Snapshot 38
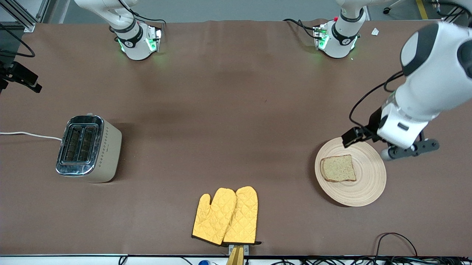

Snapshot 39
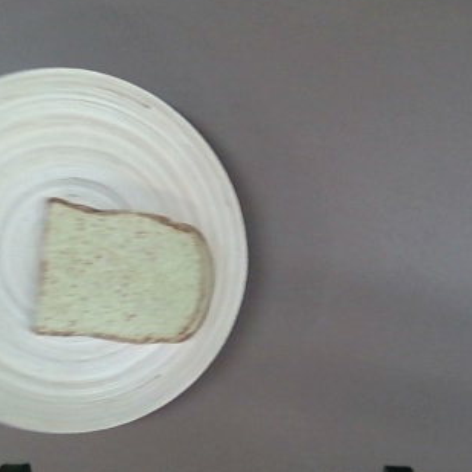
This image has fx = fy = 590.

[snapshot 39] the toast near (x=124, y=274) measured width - 15 cm
